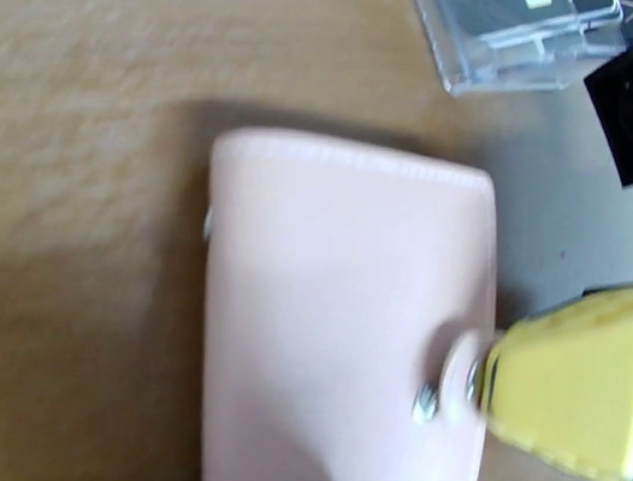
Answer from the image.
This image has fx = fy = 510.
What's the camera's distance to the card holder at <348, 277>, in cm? 9.8
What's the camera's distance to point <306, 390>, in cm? 9.2
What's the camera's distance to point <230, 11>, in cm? 10.5
